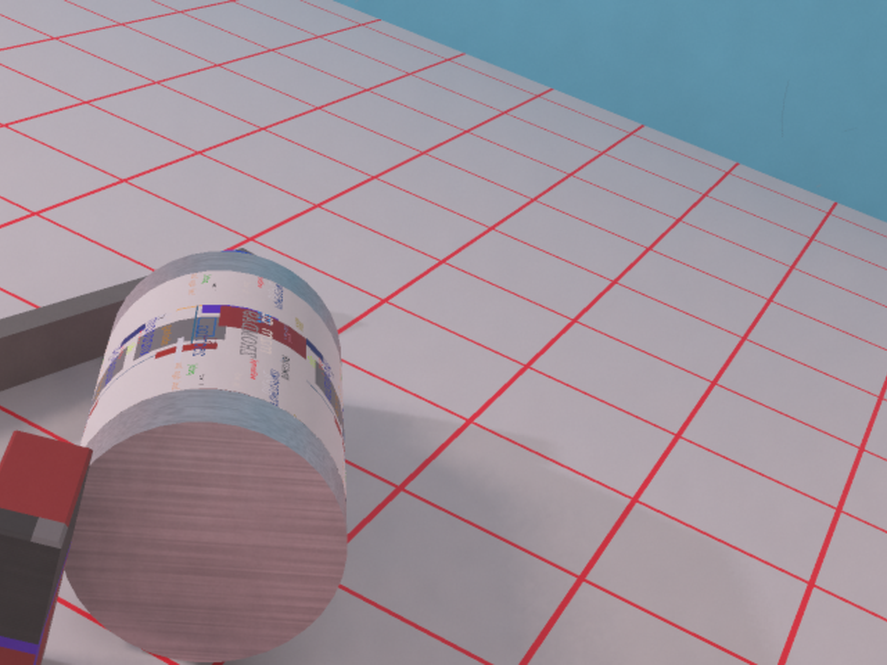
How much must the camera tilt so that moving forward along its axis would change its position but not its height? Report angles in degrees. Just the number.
24
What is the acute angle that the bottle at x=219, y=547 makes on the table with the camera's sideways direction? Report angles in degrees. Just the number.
86
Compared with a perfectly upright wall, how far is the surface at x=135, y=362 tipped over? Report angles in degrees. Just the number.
41
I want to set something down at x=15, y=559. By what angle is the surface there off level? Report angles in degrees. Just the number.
90
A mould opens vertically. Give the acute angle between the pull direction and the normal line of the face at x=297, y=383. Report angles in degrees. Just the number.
25
